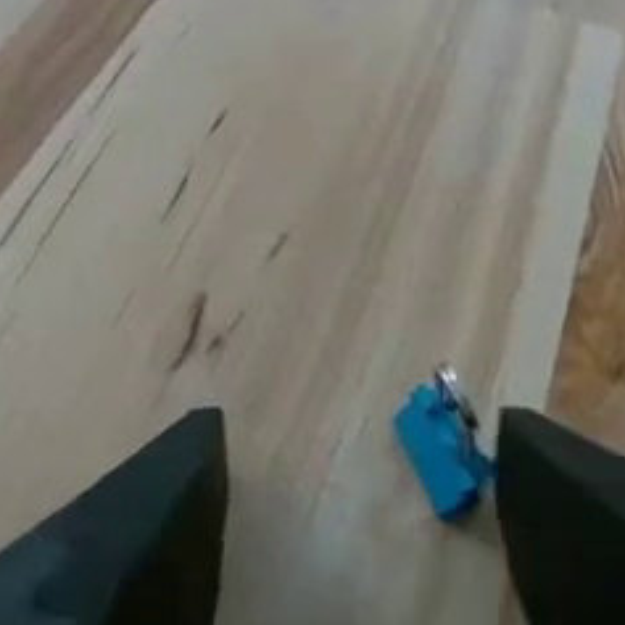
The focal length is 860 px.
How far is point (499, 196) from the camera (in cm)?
15.7
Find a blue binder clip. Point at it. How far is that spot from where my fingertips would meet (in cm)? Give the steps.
Where the fingertips would meet: at (372, 454), depth ≈ 11.0 cm
Blue binder clip: at (436, 425), depth ≈ 12.0 cm
Forward = object depth - fingertip depth = 12.0 - 11.0 = 1.0 cm
Right of the fingertips ≈ 1.0 cm
Down from the fingertips ≈ -0.2 cm
Distance = √(forward² + right² + down²) = √(1.0² + 1.0² + (-0.2)²) = 1.4 cm
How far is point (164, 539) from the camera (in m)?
0.074
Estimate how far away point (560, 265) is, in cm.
15.0
